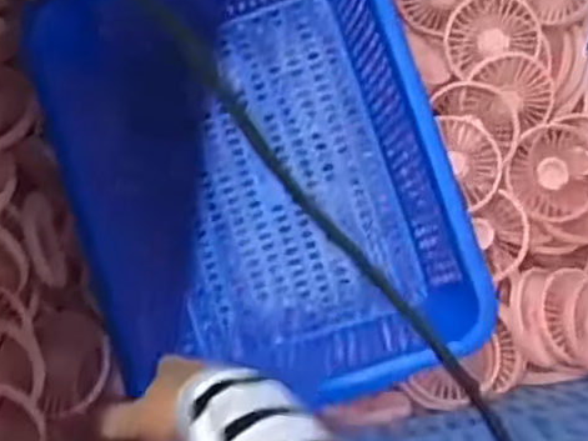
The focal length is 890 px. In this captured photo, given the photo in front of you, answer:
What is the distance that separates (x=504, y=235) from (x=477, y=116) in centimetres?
11.0

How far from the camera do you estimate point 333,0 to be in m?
0.775

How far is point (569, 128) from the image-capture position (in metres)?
0.803

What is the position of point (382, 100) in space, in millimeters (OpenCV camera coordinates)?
(78, -105, 775)

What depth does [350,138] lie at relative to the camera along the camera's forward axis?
2.575ft

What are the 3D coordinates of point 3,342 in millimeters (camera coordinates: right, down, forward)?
(-240, 100, 743)

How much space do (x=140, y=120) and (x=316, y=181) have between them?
16.3 centimetres

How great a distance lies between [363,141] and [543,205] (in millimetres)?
177

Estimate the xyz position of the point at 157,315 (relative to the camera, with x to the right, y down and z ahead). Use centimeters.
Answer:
(-12.0, 8.3, 79.4)

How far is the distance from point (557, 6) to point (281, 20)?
24.5 centimetres

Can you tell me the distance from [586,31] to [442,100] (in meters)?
0.139

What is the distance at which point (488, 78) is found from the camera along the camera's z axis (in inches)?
30.71

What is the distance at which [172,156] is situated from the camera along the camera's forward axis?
2.587 ft

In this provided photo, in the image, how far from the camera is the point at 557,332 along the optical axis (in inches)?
31.64

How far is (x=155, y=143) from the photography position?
78.2 cm

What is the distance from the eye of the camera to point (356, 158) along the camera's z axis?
2.576 ft

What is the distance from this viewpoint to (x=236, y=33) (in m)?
0.794

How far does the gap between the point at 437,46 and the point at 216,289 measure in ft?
0.961
